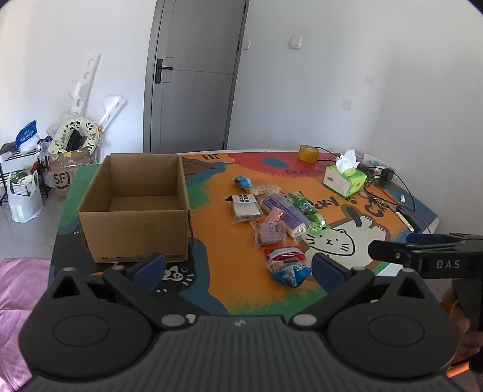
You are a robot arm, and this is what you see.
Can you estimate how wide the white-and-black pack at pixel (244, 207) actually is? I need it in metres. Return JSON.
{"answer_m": 0.06}
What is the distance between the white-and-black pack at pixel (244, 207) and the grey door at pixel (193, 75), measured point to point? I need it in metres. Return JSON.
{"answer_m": 1.85}
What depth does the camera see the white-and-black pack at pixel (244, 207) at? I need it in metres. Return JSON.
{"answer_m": 0.46}
